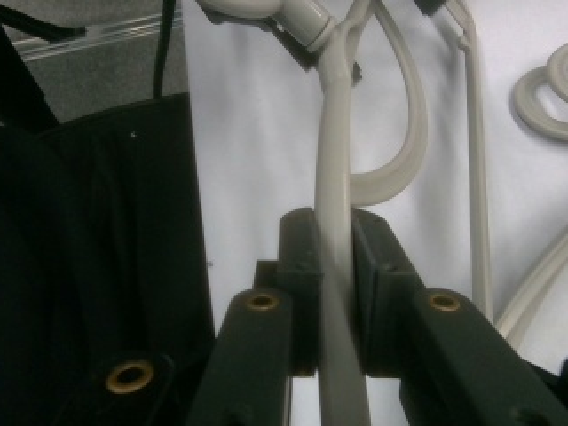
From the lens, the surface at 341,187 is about 0.101 m away.
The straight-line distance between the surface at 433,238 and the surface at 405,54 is 0.119 m.
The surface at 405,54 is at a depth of 0.241 m.
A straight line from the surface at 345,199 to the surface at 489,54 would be 0.233 m long.
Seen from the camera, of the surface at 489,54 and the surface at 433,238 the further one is the surface at 489,54.
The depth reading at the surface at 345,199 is 0.099 m.
